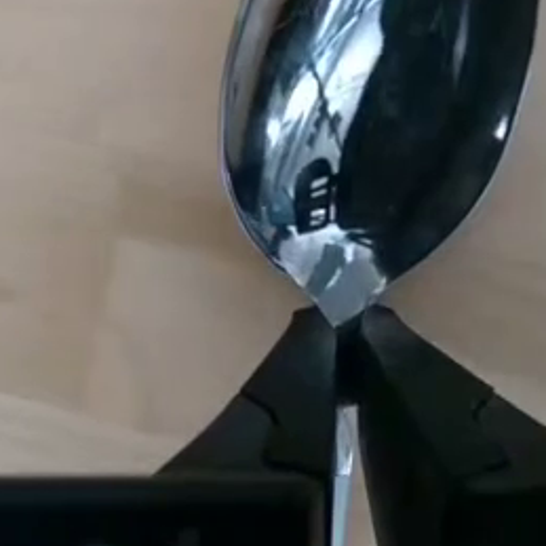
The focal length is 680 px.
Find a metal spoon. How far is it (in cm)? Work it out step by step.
Pixel: (378, 66)
Edge pixels: (238, 21), (514, 113)
Apparent size = √((514 - 238)² + (113 - 21)²) = 291 px
Real size ≈ 4.3 cm
Distance = focal length × real size / apparent size = 680 × 4.3 / 291 = 10.0 cm
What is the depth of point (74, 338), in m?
0.117
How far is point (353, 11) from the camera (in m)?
0.095
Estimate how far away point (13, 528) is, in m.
0.035
